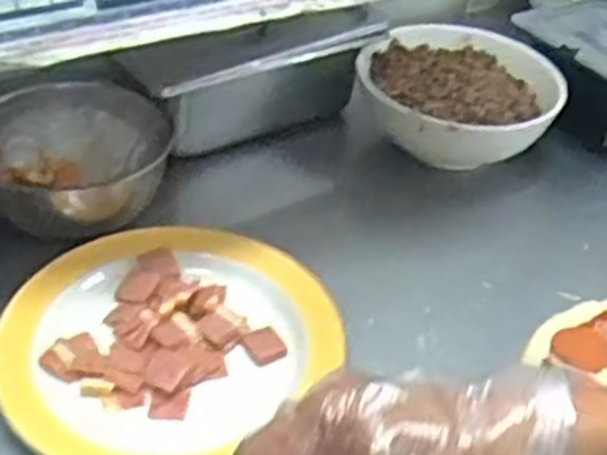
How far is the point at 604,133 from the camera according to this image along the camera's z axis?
91.9 centimetres

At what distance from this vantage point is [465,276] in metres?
0.755

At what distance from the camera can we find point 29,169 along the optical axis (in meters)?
0.783

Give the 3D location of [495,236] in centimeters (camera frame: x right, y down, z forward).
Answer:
(17.0, 0.8, 79.1)

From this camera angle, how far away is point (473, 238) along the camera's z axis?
786 mm

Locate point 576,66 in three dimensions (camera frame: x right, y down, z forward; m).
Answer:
(0.275, -0.162, 0.896)

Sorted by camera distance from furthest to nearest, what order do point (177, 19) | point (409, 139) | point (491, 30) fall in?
point (491, 30) > point (409, 139) > point (177, 19)

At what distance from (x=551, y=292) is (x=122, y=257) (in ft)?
1.176

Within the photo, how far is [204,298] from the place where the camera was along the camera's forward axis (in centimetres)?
69.5

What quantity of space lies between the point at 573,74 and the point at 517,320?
29.8cm

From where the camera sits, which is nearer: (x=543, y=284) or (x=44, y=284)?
(x=44, y=284)

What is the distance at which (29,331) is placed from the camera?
652 mm

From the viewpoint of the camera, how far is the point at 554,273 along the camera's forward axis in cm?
77.4

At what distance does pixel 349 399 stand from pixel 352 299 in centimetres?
39.2

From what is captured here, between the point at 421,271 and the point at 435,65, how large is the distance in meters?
0.270

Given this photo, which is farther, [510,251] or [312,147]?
[312,147]

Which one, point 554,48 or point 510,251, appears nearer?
point 510,251

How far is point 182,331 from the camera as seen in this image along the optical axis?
665 millimetres

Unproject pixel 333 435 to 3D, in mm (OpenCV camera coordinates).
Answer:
(12, 80, 348)

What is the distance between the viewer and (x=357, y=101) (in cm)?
95.0

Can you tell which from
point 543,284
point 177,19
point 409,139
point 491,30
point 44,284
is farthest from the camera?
point 491,30

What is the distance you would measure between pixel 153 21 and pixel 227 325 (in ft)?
0.752

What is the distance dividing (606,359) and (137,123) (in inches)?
17.29
